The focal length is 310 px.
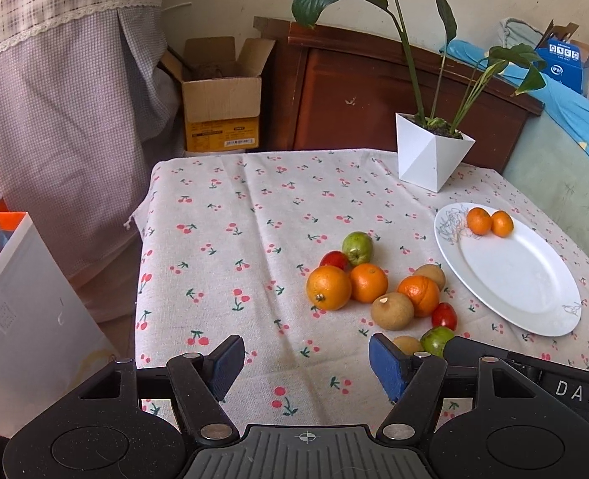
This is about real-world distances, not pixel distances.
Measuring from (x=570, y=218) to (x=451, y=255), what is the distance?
367 mm

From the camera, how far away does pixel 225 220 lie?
27.8 centimetres

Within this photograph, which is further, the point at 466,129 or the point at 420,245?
the point at 466,129

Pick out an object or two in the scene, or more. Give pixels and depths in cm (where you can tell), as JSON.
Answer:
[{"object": "white plate", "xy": [516, 307], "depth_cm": 23.3}, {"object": "white faceted plant pot", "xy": [431, 157], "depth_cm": 35.5}, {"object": "cardboard box", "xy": [222, 103], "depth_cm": 45.5}, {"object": "translucent bin", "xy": [20, 311]}, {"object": "brown wooden cabinet", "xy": [349, 99], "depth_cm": 37.6}]

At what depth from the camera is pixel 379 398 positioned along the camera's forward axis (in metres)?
0.167

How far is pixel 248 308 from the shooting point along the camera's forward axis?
0.205m

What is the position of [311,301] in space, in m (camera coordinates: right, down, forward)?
(0.011, 0.042, 0.211)

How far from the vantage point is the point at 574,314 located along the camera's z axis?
8.59 inches

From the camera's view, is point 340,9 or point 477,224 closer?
point 477,224

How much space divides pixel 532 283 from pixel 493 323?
0.323 ft

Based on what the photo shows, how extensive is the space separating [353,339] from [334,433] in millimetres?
149

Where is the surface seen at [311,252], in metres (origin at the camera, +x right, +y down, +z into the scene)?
(0.014, 0.011, 0.261)

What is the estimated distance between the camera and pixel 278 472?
45 millimetres

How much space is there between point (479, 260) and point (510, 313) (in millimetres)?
76

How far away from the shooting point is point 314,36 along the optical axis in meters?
0.301

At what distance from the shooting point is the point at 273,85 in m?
0.458

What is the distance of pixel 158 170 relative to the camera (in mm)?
341
